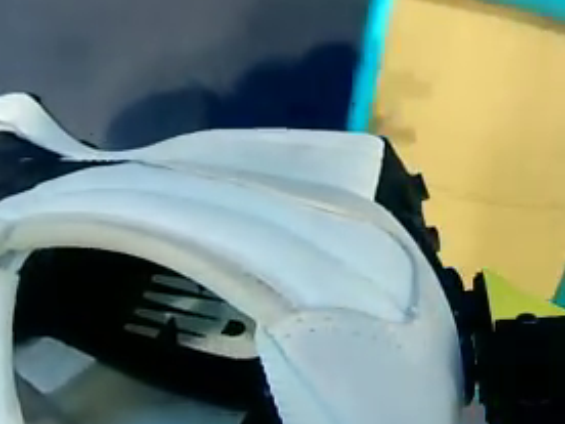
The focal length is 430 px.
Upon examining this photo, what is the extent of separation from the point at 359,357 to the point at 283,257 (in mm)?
22

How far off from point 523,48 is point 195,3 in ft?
1.106

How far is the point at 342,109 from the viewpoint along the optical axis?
41.4cm

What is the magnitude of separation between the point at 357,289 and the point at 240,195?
3.0cm

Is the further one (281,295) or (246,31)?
(246,31)

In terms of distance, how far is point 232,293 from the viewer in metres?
0.079

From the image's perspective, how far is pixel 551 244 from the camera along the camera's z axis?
0.443 m

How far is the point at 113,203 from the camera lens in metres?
0.094

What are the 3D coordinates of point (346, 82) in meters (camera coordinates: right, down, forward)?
(0.060, -0.124, 0.401)

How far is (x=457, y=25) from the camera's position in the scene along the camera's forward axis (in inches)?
14.05

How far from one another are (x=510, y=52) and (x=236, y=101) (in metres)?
0.283

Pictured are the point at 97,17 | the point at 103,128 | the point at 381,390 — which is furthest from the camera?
the point at 103,128

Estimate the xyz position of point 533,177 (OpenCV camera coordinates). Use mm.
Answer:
(270, -31, 411)

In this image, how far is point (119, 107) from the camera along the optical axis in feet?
1.481

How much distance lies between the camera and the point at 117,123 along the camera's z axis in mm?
460

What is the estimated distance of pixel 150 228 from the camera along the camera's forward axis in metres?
0.089

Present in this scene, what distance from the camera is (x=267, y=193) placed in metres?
0.089

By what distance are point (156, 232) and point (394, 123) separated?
14.19 inches

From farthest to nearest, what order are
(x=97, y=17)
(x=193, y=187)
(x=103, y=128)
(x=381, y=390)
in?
1. (x=103, y=128)
2. (x=97, y=17)
3. (x=193, y=187)
4. (x=381, y=390)

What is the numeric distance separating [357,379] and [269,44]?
14.95 inches

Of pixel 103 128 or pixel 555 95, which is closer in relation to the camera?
pixel 555 95

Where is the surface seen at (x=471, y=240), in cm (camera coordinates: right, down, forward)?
(20.9, 3.7, 45.4)
